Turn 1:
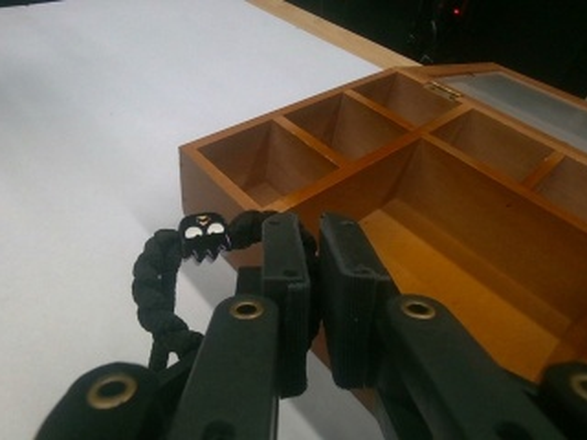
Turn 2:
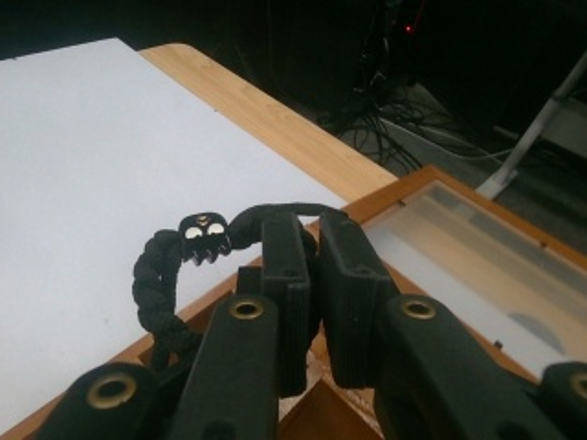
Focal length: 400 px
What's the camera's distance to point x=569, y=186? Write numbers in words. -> One hundred seventy-two centimetres
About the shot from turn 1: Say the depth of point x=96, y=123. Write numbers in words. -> Twenty-nine centimetres
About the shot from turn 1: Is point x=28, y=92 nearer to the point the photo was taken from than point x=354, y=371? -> No
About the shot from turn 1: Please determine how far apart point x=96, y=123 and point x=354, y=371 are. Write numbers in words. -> Twenty-nine centimetres
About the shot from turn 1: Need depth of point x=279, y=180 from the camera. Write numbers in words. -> Twenty-five centimetres
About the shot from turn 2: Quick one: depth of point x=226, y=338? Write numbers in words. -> Six centimetres
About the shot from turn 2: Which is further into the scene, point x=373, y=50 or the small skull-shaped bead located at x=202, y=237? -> Point x=373, y=50
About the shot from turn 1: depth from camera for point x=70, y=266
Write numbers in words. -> Twenty centimetres
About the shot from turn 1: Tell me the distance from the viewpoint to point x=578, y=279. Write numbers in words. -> Twenty-one centimetres
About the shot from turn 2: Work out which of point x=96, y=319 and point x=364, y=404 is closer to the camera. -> Point x=364, y=404
